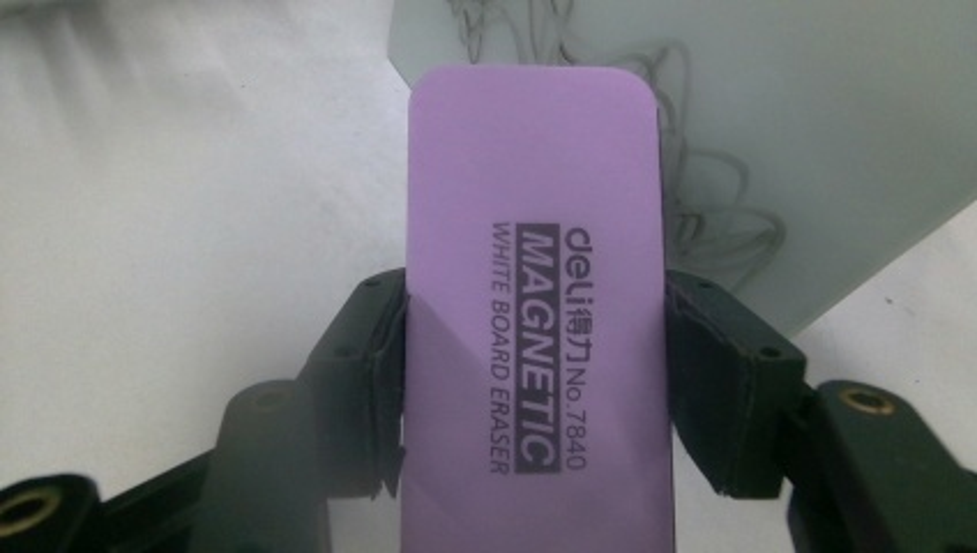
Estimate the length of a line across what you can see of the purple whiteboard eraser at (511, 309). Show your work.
Physical size ≈ 4.1 cm
Edges: (409, 309), (662, 309)
Apparent size = 662 - 409 = 253 px
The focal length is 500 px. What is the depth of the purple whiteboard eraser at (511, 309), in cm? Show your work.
Distance from the camera = focal length * physical size / apparent size = 500 * 4.1 / 253 = 8.1 cm
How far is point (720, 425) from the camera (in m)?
0.070
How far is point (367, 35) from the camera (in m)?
0.261
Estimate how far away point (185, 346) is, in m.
0.174
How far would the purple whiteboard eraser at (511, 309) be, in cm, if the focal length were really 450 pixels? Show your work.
Distance from the camera = focal length * physical size / apparent size = 450 * 4.1 / 253 = 7.3 cm
